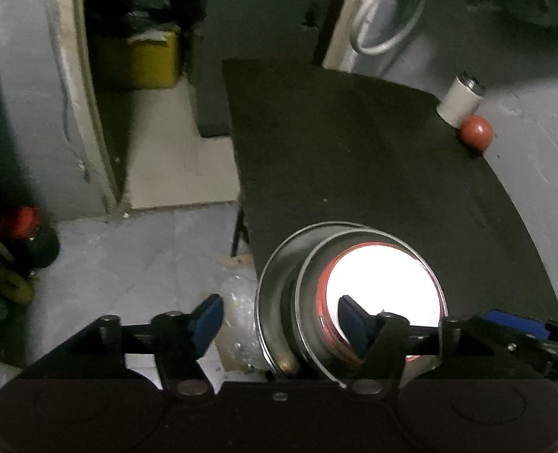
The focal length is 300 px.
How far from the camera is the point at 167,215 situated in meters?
1.144

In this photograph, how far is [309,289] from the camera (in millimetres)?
196

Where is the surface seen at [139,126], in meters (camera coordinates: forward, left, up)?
(1.349, 0.712, 0.511)

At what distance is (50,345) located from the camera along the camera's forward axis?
750 millimetres

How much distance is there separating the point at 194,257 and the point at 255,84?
0.783 metres

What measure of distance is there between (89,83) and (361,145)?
29.55 inches

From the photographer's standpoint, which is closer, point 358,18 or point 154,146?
point 358,18

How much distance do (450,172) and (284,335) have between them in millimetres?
391

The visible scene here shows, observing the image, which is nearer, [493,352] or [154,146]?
[493,352]

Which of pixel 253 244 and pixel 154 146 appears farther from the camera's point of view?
pixel 154 146

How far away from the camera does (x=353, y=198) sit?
334 millimetres

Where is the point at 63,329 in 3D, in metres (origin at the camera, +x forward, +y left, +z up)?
(0.798, 0.755, -0.359)

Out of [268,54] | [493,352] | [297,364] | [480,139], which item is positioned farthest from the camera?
[268,54]

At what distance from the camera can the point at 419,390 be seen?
0.052m

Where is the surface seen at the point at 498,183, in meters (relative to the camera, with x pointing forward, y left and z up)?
(0.457, -0.421, 0.084)

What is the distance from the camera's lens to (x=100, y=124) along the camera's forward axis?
2.559ft

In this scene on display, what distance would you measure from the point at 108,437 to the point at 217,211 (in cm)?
118.9

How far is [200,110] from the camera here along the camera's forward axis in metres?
1.243

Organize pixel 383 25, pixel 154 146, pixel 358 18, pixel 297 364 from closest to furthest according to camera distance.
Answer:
pixel 297 364 < pixel 358 18 < pixel 383 25 < pixel 154 146

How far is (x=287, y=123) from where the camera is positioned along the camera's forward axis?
38.2cm

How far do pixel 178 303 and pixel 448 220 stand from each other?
0.882 metres

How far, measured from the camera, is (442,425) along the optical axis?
4.0 centimetres

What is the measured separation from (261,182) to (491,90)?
521 mm
